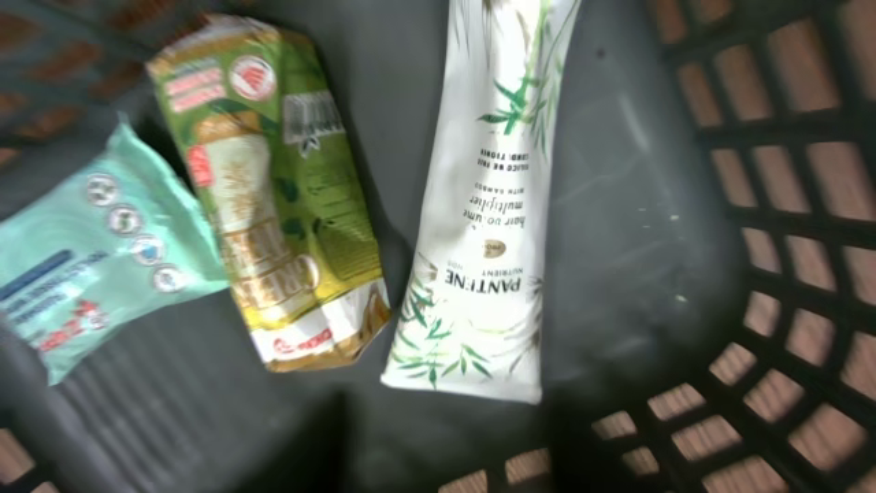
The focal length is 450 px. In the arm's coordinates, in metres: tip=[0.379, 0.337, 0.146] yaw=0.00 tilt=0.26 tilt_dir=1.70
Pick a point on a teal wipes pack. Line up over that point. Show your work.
Teal wipes pack: at (111, 254)
Going straight down, the gripper lands at: (445, 287)
Error right in the picture ≈ -0.147 m
Error up in the picture ≈ 0.010 m
Picture right, in the arm's axes = (cos(yaw), sin(yaw)) = (cos(0.00), sin(0.00)) = (1.000, 0.000)
Picture up, in the arm's axes = (-sin(yaw), cos(yaw)) = (0.000, 1.000)
Move = error right × picture right + error up × picture up = -0.147 × (1.000, 0.000) + 0.010 × (0.000, 1.000) = (-0.147, 0.010) m
Target = tip + move = (0.379, 0.337) + (-0.147, 0.010) = (0.232, 0.347) m
Distance to move = √((-0.147)² + 0.010²) = 0.147 m
Lined up to begin with (within 0.02 m)? 0.147 ≥ 0.02, so no
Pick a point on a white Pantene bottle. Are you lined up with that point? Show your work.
White Pantene bottle: at (470, 322)
Going straight down, the gripper lands at: (445, 287)
Error right in the picture ≈ 0.010 m
Error up in the picture ≈ -0.016 m
Picture right, in the arm's axes = (cos(yaw), sin(yaw)) = (cos(0.00), sin(0.00)) = (1.000, 0.000)
Picture up, in the arm's axes = (-sin(yaw), cos(yaw)) = (0.000, 1.000)
Move = error right × picture right + error up × picture up = 0.010 × (1.000, 0.000) + (-0.016) × (0.000, 1.000) = (0.010, -0.016) m
Target = tip + move = (0.379, 0.337) + (0.010, -0.016) = (0.389, 0.321) m
Distance to move = √(0.010² + (-0.016)²) = 0.019 m
Lined up (within 0.02 m)? 0.019 < 0.02, so yes
